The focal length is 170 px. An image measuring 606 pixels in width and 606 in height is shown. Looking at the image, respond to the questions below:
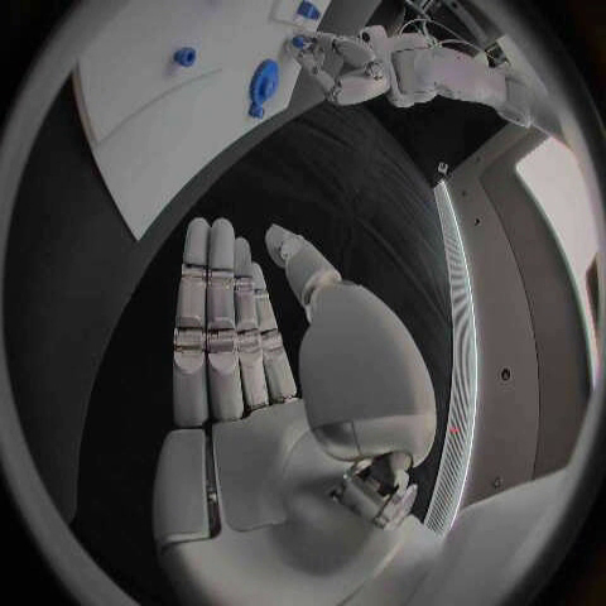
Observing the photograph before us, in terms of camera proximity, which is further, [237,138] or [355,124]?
[355,124]

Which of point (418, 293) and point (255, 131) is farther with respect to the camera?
point (418, 293)

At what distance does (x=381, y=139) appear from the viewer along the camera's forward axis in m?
1.485

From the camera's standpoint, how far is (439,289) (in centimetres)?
125.9

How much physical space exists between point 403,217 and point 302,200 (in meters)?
0.982

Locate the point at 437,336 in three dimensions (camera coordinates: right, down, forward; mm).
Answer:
(1124, 215, 1091)

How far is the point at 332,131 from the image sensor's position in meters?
1.084

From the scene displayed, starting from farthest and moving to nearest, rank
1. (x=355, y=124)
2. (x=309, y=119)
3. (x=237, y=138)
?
(x=355, y=124) > (x=309, y=119) > (x=237, y=138)

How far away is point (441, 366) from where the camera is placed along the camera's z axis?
104.6 centimetres

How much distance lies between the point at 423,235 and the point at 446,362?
96.6 centimetres

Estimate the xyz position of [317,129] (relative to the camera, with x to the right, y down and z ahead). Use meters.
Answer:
(0.142, -1.045, 1.010)

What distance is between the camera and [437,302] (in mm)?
1189

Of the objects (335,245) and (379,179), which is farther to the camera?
(379,179)

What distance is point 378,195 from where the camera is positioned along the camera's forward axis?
1.111 metres

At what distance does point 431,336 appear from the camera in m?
1.044

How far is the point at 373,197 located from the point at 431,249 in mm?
840

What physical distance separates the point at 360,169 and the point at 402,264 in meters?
0.652

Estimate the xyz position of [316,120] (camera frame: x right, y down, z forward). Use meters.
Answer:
(0.140, -1.161, 1.040)

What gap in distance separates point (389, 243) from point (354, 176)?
0.454 m

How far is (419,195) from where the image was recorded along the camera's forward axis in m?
1.549

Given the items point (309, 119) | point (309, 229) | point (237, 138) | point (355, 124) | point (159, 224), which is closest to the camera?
point (159, 224)

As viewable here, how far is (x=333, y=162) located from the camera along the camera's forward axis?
3.216 ft

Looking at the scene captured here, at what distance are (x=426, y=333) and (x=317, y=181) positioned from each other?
43.80 inches
